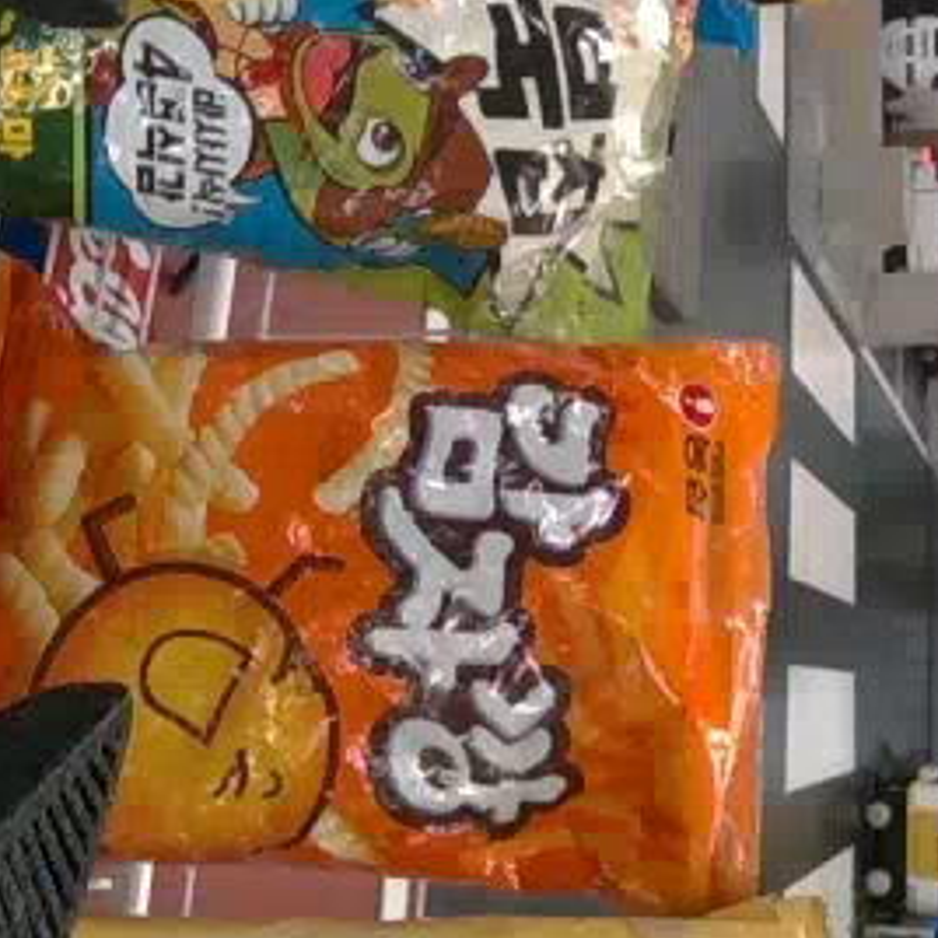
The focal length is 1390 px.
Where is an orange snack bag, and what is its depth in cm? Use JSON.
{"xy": [425, 603], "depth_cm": 35.7}
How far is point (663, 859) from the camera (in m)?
0.37
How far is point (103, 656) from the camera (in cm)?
34.2
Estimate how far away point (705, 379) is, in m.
0.40
